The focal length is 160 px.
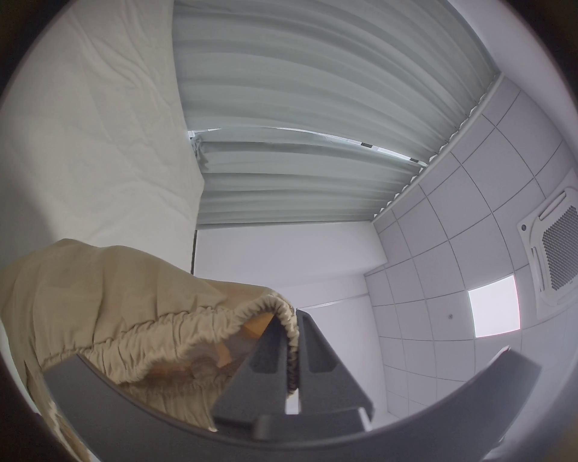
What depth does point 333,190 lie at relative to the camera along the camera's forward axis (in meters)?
1.772

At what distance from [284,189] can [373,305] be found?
267.4 centimetres

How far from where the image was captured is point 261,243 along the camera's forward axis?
84.22 inches

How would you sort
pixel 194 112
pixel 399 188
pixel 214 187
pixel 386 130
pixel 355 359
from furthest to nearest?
pixel 355 359
pixel 399 188
pixel 214 187
pixel 386 130
pixel 194 112

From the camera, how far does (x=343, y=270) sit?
2208mm

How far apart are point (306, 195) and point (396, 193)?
4.583 feet

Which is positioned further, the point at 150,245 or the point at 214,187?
the point at 214,187

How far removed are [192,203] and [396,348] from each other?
11.478 ft

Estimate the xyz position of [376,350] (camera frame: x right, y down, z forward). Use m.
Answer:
(1.646, 2.261, 2.246)

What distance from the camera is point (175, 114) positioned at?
669 mm

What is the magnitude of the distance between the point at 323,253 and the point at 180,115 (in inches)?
86.84

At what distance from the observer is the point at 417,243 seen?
5.860 ft

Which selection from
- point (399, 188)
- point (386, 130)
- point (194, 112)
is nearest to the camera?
point (194, 112)

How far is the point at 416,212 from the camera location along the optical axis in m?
1.772

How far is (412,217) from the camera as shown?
1840 millimetres

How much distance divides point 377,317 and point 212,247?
308.1cm

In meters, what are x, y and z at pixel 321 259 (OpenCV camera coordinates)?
(0.464, 0.405, 2.197)

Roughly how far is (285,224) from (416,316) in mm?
2409

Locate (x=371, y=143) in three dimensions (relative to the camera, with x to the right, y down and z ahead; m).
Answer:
(0.759, -0.806, 1.214)

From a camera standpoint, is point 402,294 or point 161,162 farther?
point 402,294

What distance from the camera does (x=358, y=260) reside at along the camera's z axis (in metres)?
2.284

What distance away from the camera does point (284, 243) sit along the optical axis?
2.202 meters
